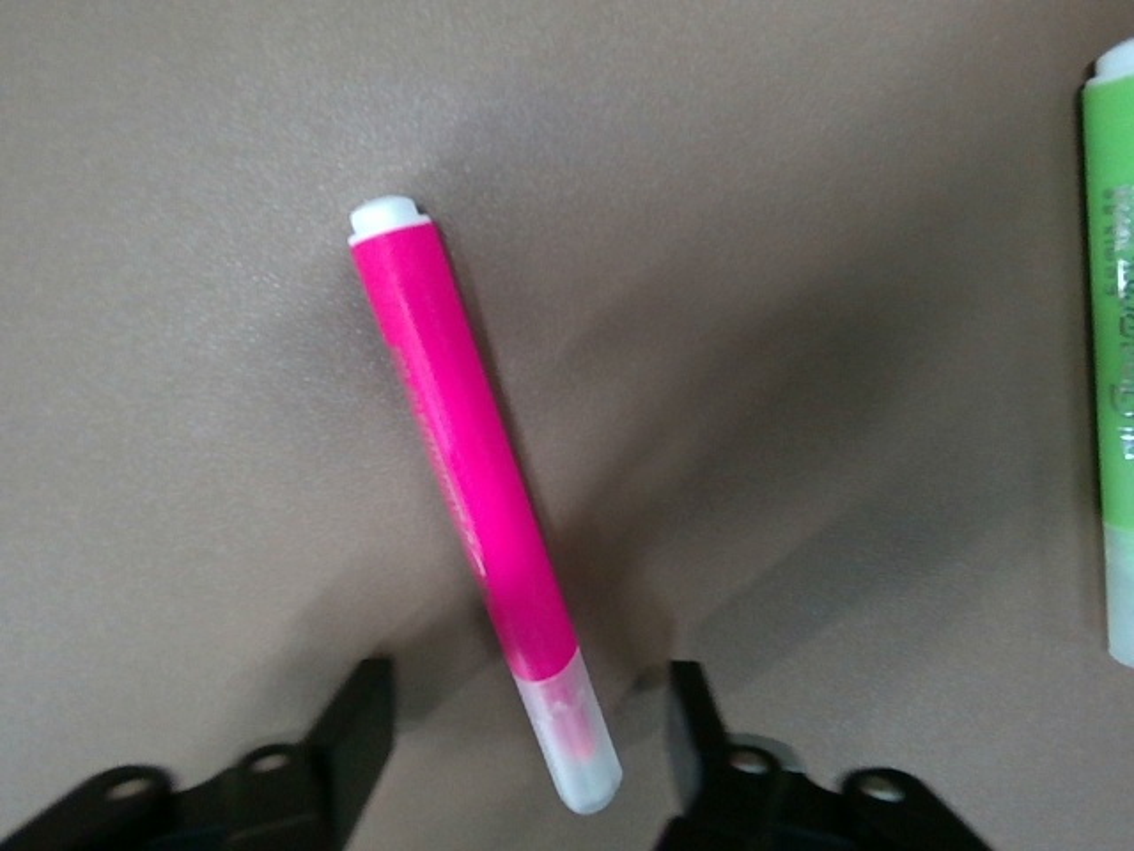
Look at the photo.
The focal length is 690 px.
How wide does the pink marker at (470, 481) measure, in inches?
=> 0.6 inches
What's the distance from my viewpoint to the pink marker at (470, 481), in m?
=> 0.131 meters
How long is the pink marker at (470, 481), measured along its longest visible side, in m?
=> 0.138 meters
